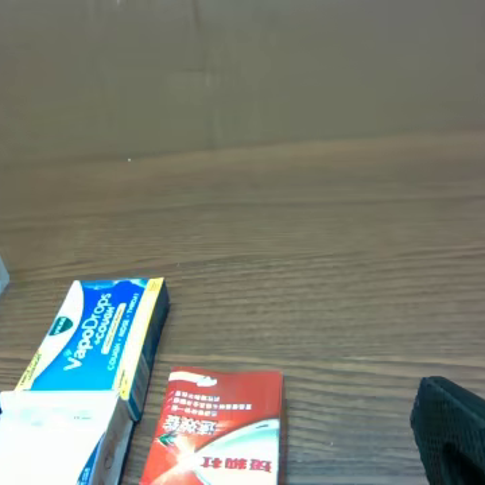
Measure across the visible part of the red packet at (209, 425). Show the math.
Physical span ≈ 7.1 cm
Edge pixels: (156, 425), (284, 425)
Apparent span = 284 - 156 = 128 px
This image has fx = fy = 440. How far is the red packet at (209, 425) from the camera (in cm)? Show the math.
Depth = focal length * physical span / apparent span = 440 * 7.1 / 128 = 24.4 cm
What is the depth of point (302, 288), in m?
0.364
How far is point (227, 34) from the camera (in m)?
0.546
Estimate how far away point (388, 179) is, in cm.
48.5
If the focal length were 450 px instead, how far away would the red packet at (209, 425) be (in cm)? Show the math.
Depth = focal length * physical span / apparent span = 450 * 7.1 / 128 = 25.0 cm
